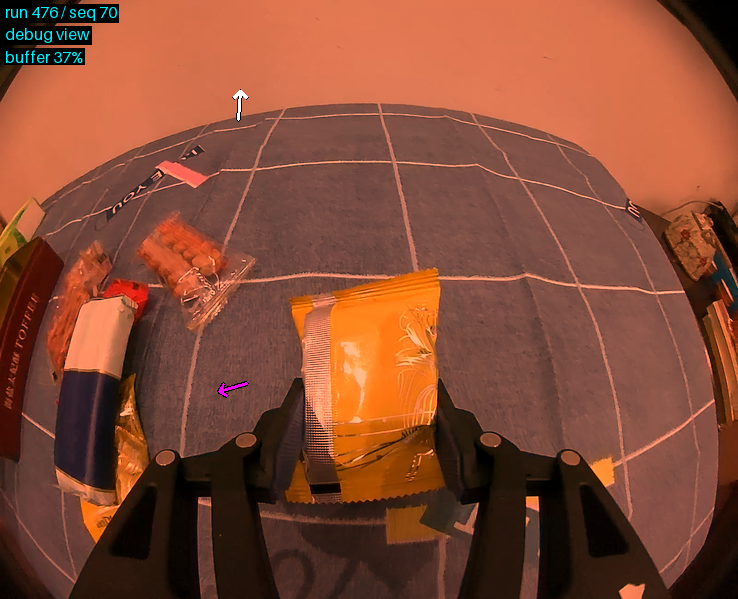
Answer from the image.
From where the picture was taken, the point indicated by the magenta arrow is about 12.6 cm away.
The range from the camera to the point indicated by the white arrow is 26.8 cm.
